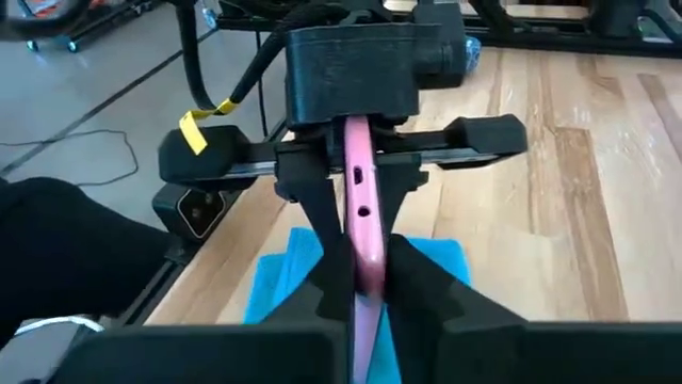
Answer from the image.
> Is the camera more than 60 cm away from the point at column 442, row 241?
Nope
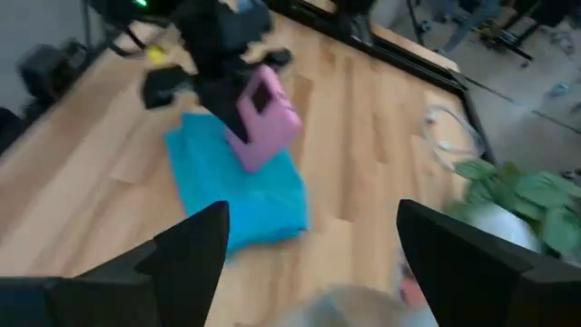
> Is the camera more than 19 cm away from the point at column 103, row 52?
Yep
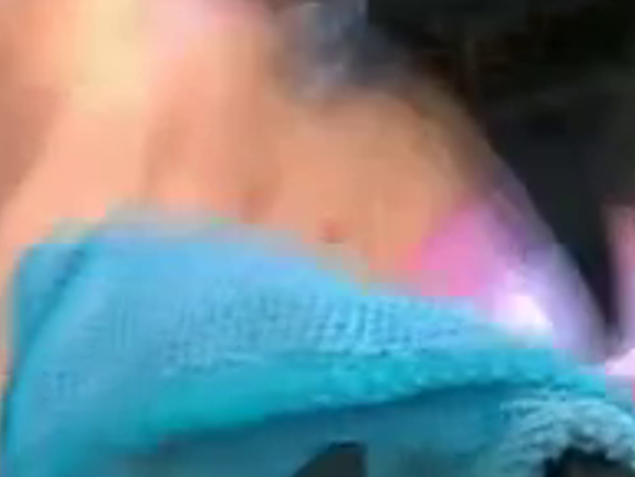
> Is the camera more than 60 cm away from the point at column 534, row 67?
Nope
